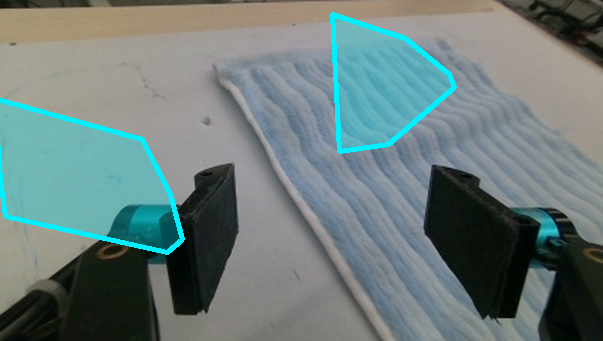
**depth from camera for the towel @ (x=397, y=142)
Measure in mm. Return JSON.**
{"answer_mm": 214}

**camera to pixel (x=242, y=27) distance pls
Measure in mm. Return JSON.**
{"answer_mm": 258}

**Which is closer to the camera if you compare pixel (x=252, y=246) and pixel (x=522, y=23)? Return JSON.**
{"answer": "pixel (x=252, y=246)"}

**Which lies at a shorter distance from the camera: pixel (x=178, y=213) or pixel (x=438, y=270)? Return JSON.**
{"answer": "pixel (x=178, y=213)"}

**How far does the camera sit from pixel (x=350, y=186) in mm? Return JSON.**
{"answer_mm": 179}

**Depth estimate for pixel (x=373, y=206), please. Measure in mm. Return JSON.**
{"answer_mm": 175}

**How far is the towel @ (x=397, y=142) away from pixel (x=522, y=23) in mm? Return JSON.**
{"answer_mm": 411}

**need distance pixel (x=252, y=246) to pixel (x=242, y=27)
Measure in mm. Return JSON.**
{"answer_mm": 195}

